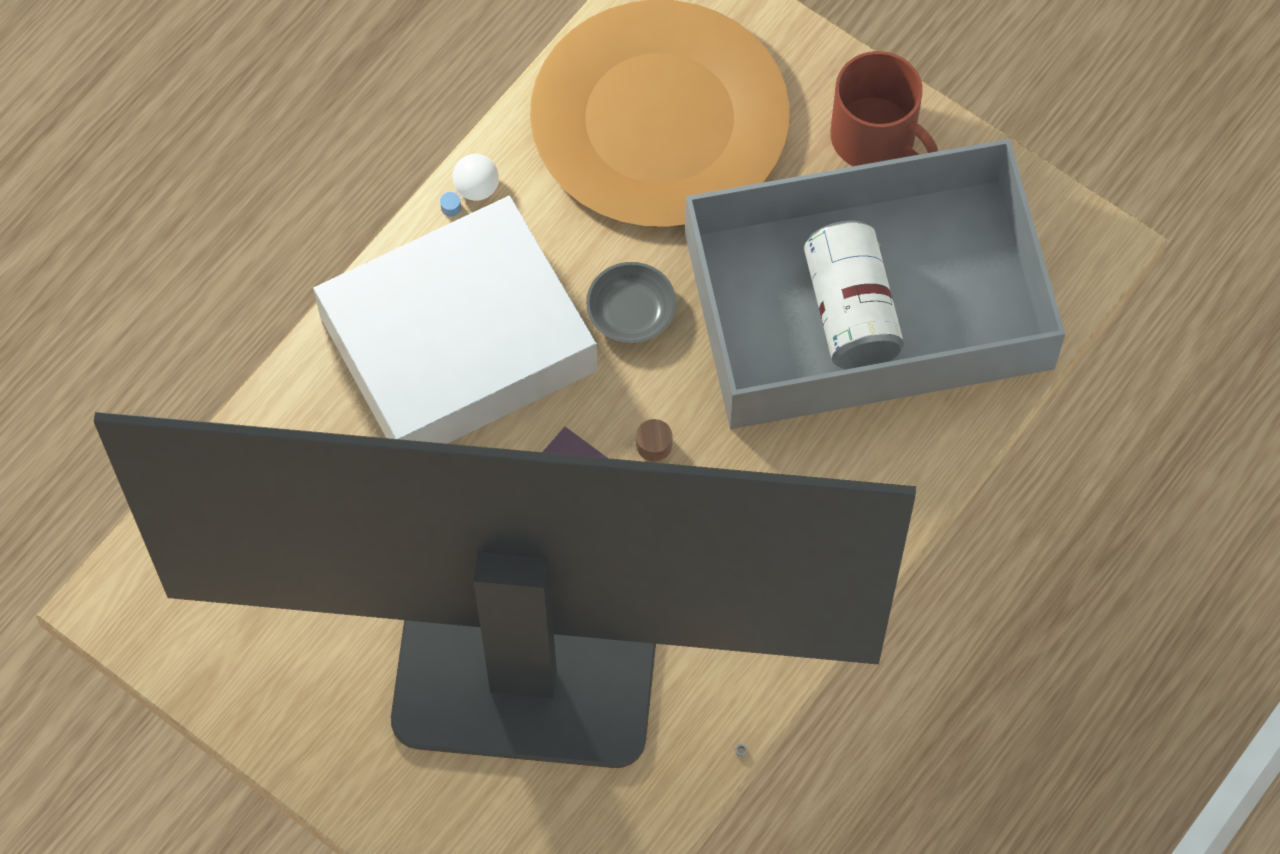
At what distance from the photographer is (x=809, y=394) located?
2646 millimetres

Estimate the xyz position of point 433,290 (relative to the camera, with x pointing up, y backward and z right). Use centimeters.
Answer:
(12.2, -267.4, -18.4)

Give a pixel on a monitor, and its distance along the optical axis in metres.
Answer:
(515, 567), 2.331 metres

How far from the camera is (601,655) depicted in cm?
258.7

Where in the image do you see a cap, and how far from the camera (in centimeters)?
(450, 204), 275.8 centimeters

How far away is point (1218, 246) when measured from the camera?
3.69 metres

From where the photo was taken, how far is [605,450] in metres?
2.67

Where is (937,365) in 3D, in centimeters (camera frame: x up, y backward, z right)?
(5.4, -264.4, 26.3)

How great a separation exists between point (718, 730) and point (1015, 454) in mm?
1101

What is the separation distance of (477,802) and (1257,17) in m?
1.79

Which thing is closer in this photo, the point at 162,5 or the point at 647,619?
the point at 647,619

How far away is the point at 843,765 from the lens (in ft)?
11.23

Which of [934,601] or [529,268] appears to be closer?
[529,268]

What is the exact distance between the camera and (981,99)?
3772 mm

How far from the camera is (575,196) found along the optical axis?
276.0 centimetres

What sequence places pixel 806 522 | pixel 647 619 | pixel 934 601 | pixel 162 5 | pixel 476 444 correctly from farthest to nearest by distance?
1. pixel 162 5
2. pixel 934 601
3. pixel 476 444
4. pixel 647 619
5. pixel 806 522

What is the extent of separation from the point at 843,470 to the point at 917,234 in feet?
0.81

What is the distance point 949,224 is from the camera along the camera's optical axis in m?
2.76

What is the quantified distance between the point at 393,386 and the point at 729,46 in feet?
1.58
